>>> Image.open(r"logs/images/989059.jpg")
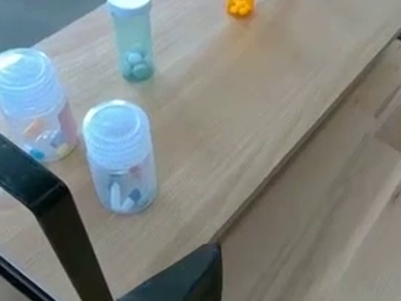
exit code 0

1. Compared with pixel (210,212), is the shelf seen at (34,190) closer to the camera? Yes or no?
yes
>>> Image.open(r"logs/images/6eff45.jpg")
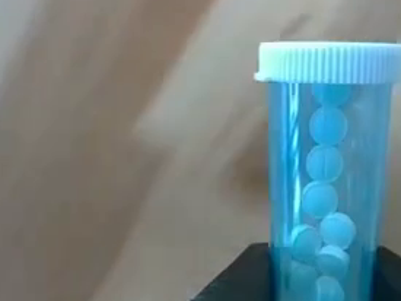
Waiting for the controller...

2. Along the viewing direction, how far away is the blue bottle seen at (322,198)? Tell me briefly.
Around 8.3 cm.
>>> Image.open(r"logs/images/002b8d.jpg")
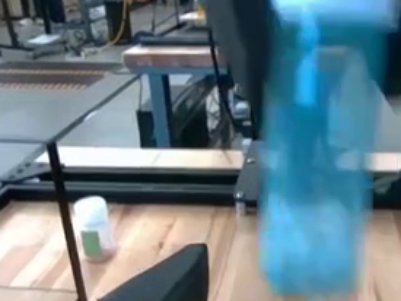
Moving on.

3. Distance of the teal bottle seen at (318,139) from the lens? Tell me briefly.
Roughly 10.5 cm from the viewpoint.
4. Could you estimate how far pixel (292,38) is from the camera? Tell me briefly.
Somewhere near 10.6 cm.
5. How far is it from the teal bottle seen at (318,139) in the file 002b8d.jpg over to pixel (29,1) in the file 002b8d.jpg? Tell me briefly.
576.4 cm or so.
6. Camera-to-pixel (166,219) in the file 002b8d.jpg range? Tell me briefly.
59.1 cm from the camera.
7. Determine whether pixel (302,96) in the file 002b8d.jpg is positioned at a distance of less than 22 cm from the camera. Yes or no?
yes
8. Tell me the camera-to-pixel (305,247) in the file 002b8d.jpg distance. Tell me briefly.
About 10.5 cm from the camera.
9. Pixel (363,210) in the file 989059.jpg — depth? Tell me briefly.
That's 33.0 cm.
